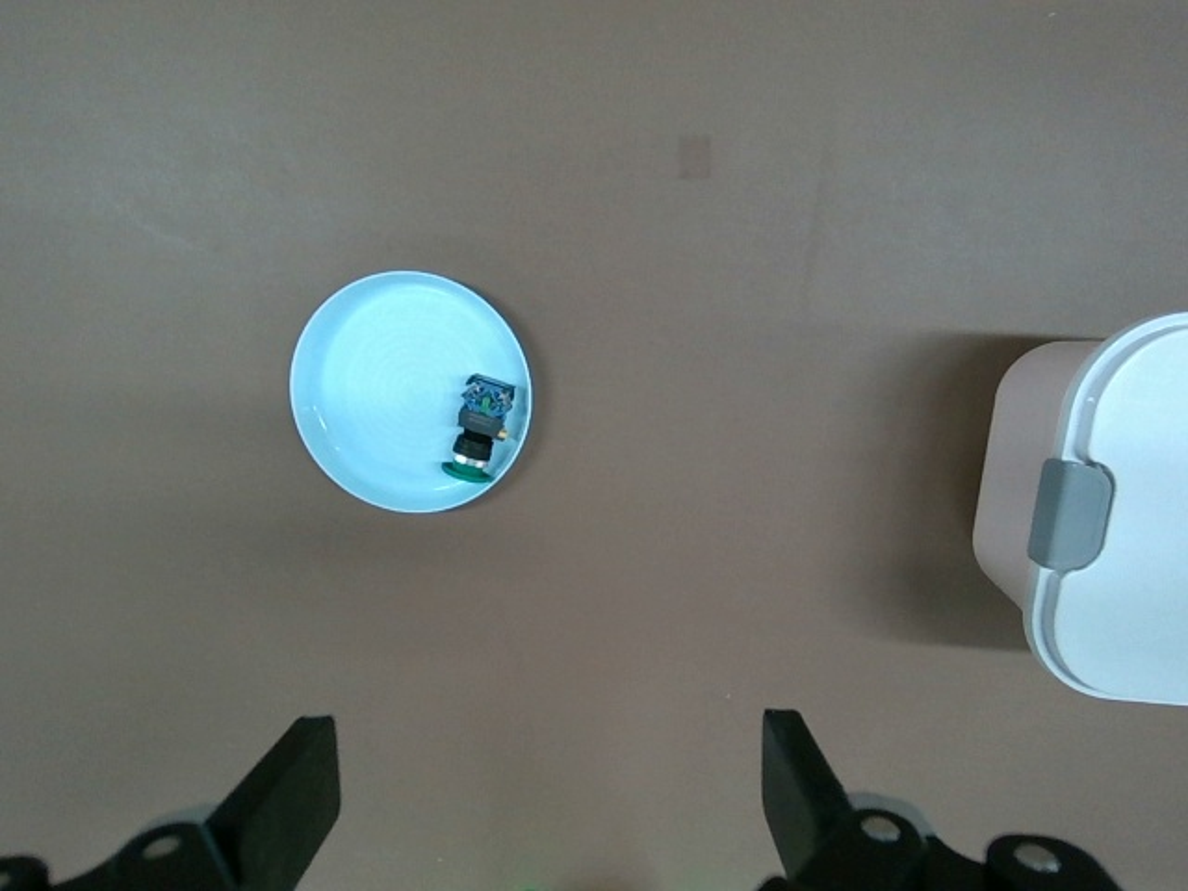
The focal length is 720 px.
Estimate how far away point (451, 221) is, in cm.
53.1
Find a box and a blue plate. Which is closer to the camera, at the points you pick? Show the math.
Box: pixel (1114, 539), depth ~ 40.8 cm
Blue plate: pixel (372, 400), depth ~ 55.9 cm
Depths: 40.8 < 55.9
Closer to the camera: box
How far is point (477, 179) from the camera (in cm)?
52.4
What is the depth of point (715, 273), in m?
0.53
